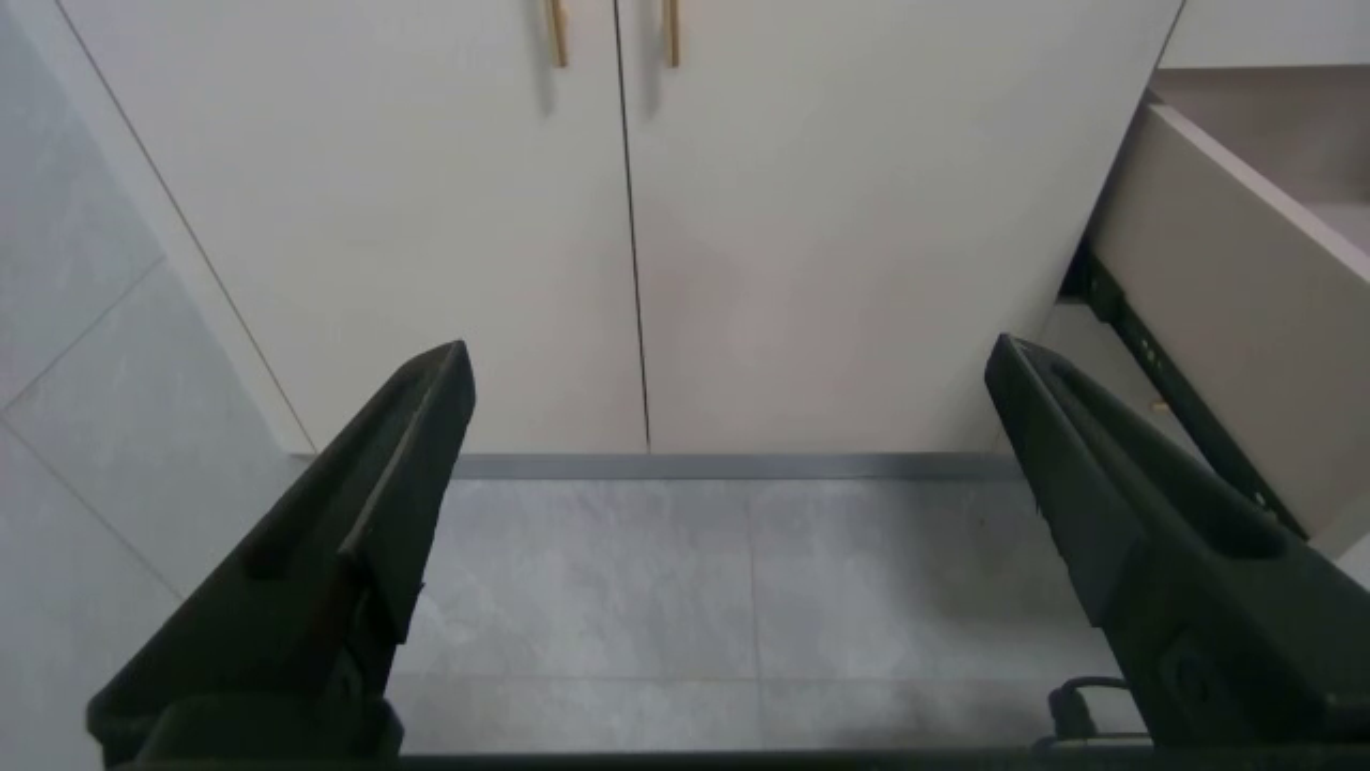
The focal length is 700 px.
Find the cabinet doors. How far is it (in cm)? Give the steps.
Position in the image: (641, 215)
Edges: (634, 225), (1084, 225)
Span in the image = 1084 - 634 = 450 px
True span ≈ 40.3 cm
Depth = focal length · true span / span in the image = 700 · 40.3 / 450 = 62.7 cm
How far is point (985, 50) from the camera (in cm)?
51.3
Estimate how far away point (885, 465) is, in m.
0.96
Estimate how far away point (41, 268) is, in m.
0.52
